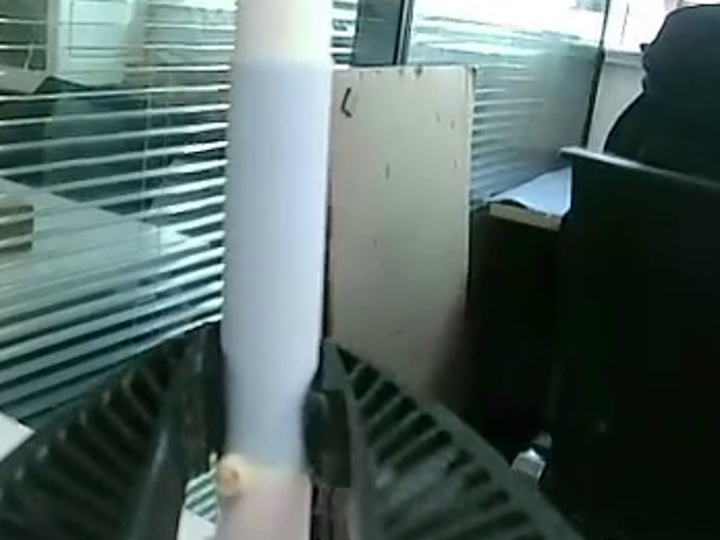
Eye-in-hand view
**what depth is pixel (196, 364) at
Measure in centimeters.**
About 12.3 cm.

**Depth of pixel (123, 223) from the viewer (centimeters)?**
About 91.9 cm.

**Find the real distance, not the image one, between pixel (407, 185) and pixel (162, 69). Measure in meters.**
About 0.402 m.

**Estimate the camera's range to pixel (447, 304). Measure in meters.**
About 1.362 m.

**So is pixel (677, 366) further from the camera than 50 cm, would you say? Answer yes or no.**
Yes.

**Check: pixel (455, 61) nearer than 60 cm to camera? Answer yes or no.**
No.

